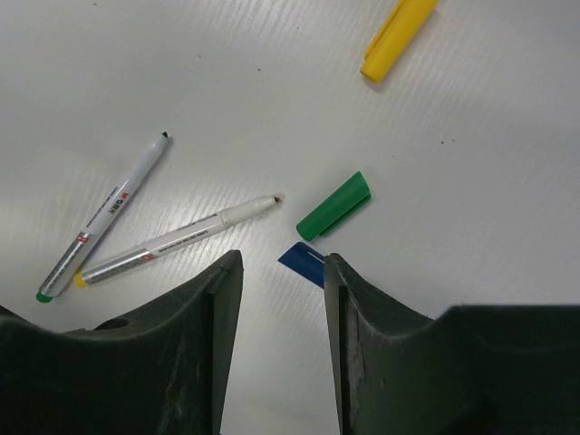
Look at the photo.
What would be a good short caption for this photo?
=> Gripper above scattered markers and caps
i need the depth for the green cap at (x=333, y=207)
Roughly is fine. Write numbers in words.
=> seventeen centimetres
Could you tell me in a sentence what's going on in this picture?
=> Two uncapped white markers lie on a pale surface near loose yellow, green and blue caps, with dark gripper fingers reaching in from the bottom edge.
